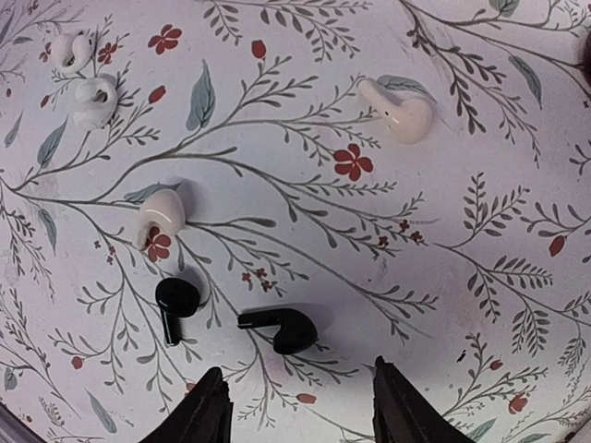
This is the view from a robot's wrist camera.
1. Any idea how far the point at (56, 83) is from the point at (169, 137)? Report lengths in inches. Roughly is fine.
4 in.
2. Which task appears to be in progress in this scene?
A gripper appears to be positioned to pick up or sort the small earbuds spread over the surface.
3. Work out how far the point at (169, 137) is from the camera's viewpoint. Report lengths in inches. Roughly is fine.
5 in.
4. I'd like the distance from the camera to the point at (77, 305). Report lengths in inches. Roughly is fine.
5 in.
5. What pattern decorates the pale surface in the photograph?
The surface bears a botanical print of trailing leafy vines with red flowers and grey-green leaves.
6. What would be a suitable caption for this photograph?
Several light and dark earbuds lie scattered across a printed surface beneath a robotic gripper.
